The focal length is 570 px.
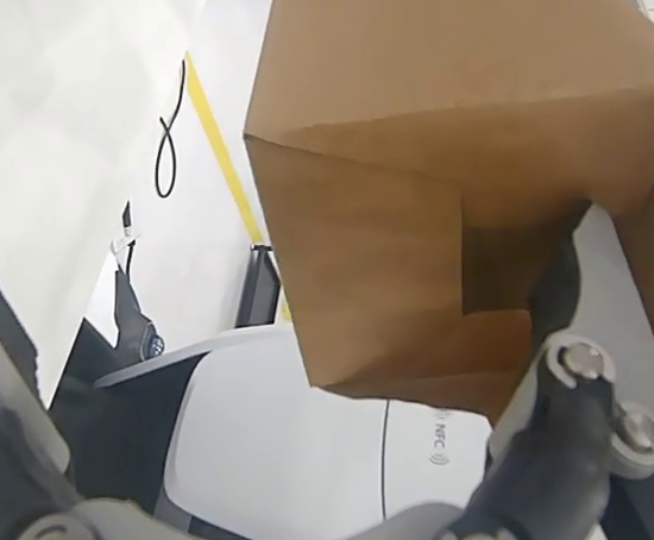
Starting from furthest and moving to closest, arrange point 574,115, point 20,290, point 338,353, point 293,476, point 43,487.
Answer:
point 293,476
point 20,290
point 338,353
point 574,115
point 43,487

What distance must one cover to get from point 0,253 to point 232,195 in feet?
6.782

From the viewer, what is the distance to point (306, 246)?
0.119 meters

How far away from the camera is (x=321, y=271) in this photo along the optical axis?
124mm

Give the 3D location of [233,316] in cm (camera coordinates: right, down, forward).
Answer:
(-39.7, 19.8, 245.1)

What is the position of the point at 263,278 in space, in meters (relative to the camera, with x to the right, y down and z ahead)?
(-0.297, 0.041, 2.679)

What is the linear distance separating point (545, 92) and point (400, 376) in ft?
0.245

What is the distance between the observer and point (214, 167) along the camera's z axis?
6.999 ft

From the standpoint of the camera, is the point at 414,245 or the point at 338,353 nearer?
the point at 414,245

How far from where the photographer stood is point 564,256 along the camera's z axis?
0.363ft

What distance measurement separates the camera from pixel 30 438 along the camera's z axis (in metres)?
0.075

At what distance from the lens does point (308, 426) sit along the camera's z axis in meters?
0.470

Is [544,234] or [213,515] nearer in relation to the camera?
[544,234]

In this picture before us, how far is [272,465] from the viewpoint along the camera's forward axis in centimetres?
46.7

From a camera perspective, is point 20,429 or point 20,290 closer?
point 20,429

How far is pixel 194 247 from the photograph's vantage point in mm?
2009

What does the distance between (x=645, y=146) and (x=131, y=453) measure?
665 millimetres

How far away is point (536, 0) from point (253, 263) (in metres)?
2.545

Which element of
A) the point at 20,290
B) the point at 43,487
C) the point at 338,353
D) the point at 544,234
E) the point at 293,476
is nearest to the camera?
the point at 43,487

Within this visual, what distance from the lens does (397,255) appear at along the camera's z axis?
119 millimetres

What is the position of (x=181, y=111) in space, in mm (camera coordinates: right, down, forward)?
(-484, -523, 1816)

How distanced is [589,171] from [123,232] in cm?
142.7

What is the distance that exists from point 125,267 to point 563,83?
5.019 ft
